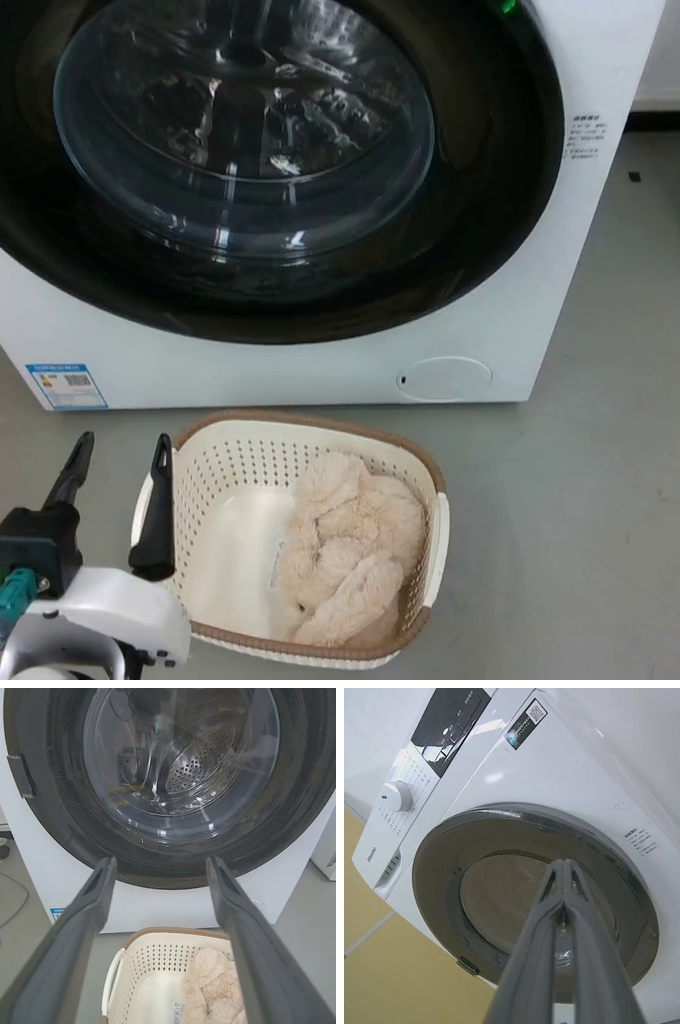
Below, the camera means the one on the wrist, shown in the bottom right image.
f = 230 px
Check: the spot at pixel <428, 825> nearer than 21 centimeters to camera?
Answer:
No
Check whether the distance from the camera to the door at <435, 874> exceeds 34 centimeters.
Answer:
Yes
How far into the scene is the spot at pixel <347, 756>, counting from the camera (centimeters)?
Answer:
Maybe 120.7 centimeters.
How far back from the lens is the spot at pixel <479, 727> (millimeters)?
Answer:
Its depth is about 343 millimeters.
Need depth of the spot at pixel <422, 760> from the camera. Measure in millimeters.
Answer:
The camera is 418 millimeters from the spot at pixel <422, 760>.
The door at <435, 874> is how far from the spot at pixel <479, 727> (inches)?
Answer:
About 11.0 inches apart.
